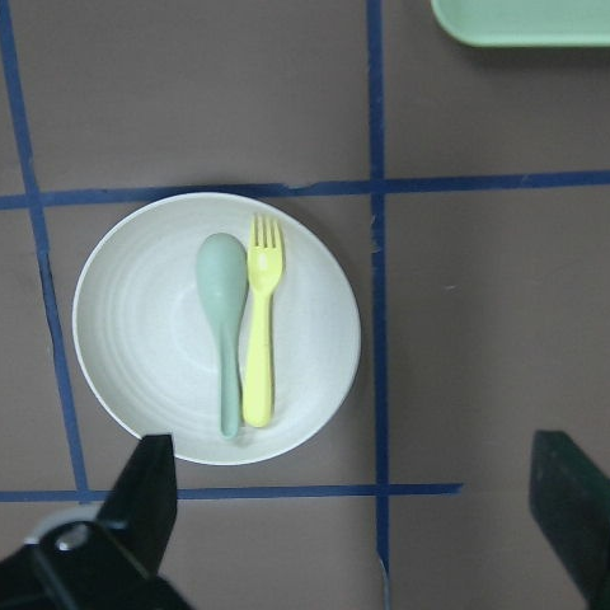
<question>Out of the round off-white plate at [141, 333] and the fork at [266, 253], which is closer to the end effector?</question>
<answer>the fork</answer>
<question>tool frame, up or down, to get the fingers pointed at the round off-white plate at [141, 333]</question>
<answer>down</answer>
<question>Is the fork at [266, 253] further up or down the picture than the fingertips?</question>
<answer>up</answer>
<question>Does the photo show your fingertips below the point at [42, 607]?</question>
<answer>no</answer>
